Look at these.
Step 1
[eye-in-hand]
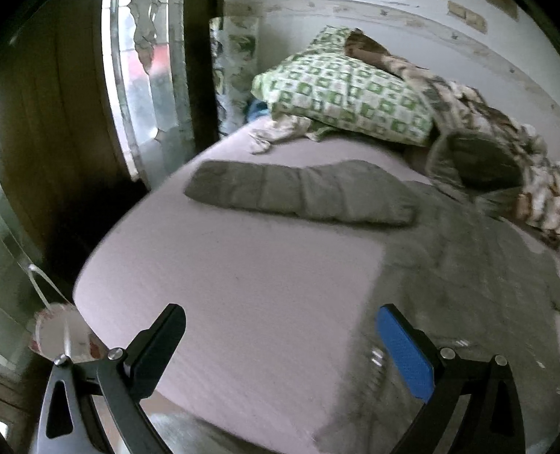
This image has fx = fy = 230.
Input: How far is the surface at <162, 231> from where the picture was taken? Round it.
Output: Roughly 34 cm
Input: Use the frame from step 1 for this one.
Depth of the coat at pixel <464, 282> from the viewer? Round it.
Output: Roughly 25 cm
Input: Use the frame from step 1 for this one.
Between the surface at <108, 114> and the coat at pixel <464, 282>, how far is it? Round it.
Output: Roughly 95 cm
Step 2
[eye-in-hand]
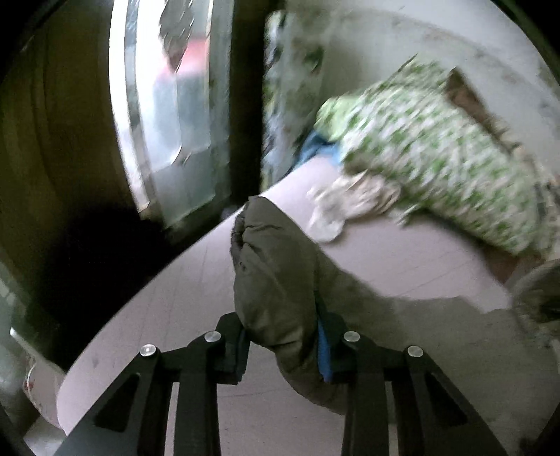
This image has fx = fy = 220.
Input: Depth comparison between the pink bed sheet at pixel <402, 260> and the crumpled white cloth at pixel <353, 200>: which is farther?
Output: The crumpled white cloth
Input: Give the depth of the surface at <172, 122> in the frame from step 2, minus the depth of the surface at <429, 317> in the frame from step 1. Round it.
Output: 25 cm
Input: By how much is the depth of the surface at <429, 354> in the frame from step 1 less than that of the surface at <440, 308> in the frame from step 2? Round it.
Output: 16 cm
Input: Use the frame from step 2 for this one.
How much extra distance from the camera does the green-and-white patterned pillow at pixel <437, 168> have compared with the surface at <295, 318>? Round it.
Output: Roughly 21 cm
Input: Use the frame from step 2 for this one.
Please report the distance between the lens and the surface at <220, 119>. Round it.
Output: Roughly 58 cm
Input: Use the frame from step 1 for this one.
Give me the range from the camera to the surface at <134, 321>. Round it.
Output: Roughly 23 cm
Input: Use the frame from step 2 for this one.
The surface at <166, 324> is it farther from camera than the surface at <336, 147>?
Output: No
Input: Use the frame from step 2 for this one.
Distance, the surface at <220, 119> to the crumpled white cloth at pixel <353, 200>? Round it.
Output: Roughly 49 cm
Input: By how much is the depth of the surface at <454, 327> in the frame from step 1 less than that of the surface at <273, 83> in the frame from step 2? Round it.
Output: 32 cm
